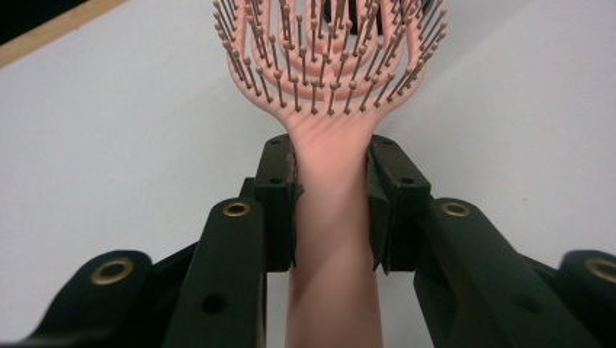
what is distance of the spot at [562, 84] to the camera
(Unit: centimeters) ~17.2 cm
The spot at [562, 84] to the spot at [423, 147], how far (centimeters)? ~8.7 cm
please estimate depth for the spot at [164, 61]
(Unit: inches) ~9.6 in
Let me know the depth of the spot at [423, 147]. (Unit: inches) ~6.5 in
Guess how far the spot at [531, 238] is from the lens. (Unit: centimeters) ~13.3 cm
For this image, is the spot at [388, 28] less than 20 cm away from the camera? Yes
